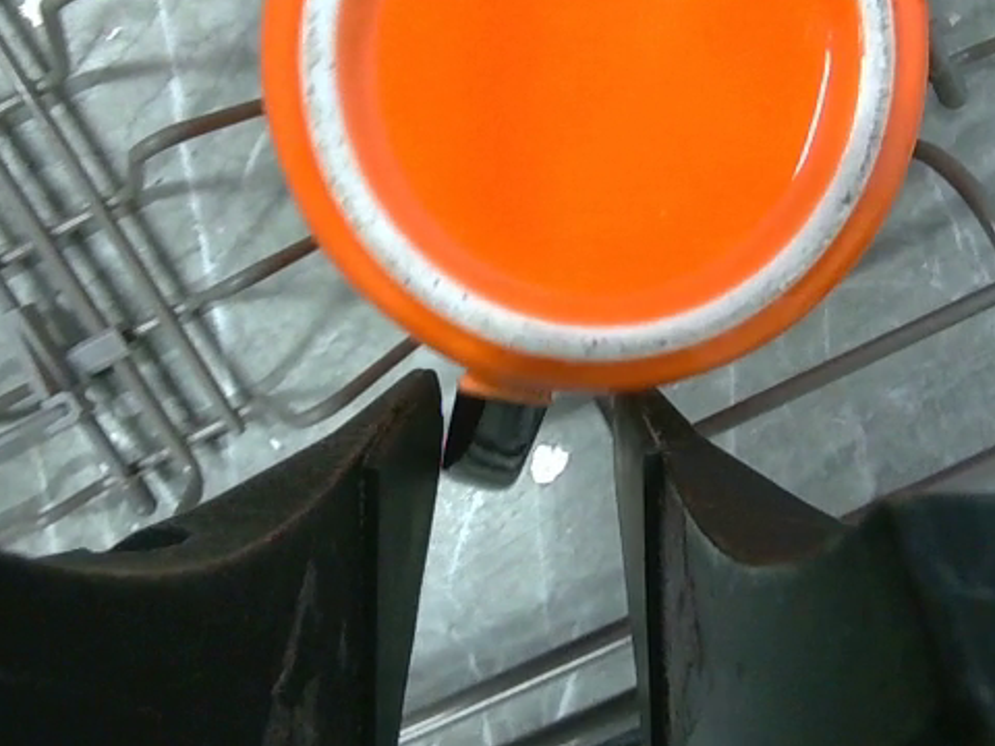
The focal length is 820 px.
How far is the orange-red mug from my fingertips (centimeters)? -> about 6.6 centimetres
